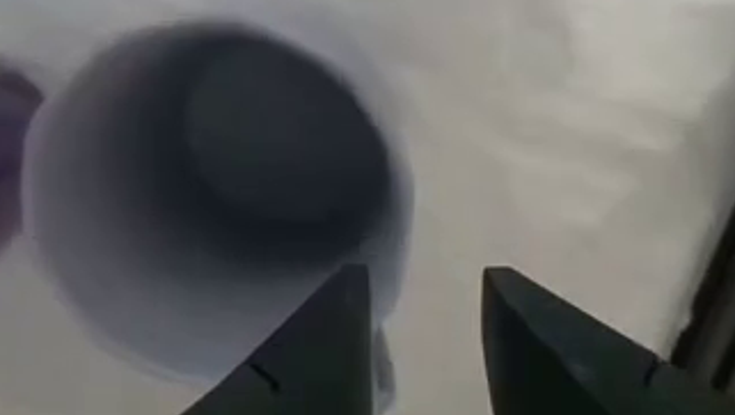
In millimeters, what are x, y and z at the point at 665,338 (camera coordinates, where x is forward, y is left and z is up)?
(276, -110, -48)

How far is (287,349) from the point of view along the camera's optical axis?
0.077m

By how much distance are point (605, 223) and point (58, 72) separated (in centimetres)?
19.6

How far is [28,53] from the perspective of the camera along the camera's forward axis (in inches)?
9.90

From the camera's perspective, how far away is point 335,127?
254 mm

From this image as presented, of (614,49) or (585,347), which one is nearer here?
(585,347)

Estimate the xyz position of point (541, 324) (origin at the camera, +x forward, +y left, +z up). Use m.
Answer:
(0.088, -0.020, -0.014)

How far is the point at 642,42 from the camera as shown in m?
0.239

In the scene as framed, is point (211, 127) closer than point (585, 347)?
No

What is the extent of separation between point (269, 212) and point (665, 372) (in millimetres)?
202

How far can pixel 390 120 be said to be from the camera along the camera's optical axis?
252mm

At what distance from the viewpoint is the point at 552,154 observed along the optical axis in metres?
0.254

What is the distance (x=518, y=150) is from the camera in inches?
10.00

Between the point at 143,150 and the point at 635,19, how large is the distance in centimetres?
16.3

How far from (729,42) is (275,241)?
164mm

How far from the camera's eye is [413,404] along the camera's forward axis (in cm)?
29.2

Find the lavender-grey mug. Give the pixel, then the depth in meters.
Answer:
(214, 196), 0.263 meters

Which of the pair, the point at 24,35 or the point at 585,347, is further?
the point at 24,35
